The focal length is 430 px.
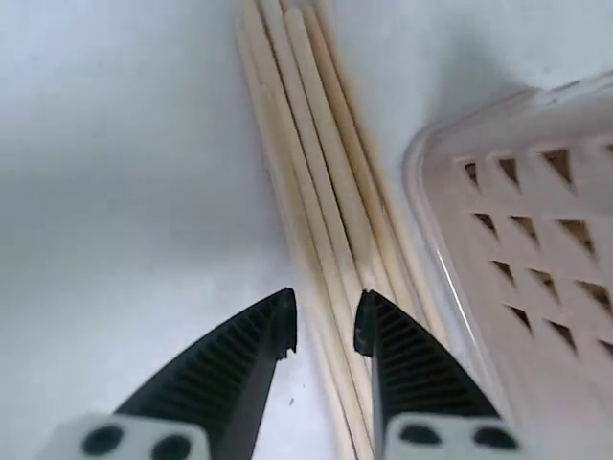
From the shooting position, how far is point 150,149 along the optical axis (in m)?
0.137

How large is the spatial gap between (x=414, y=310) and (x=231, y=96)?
10.1cm

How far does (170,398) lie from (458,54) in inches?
5.77

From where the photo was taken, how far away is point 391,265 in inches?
6.29

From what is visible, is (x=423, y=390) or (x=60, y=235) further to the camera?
(x=60, y=235)

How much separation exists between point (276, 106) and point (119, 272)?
0.074 metres

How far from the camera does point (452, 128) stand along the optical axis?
16.0 cm

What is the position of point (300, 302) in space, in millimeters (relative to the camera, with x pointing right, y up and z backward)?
(-5, -26, -153)

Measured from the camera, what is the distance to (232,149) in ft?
0.471

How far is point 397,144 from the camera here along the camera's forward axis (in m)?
0.157

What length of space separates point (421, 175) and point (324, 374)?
0.266ft

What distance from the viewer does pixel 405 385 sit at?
0.089 meters

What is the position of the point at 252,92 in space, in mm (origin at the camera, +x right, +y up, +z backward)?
(-21, 46, -143)

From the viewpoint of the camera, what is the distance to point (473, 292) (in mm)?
166

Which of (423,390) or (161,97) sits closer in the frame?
(423,390)

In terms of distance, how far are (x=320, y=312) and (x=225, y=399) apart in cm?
6.9

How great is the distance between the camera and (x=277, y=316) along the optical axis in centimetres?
12.1

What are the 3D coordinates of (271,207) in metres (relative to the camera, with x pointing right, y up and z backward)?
(-0.015, 0.008, -0.149)

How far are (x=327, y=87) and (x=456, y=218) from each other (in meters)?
0.066

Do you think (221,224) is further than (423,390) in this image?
Yes

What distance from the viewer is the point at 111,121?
0.438 ft
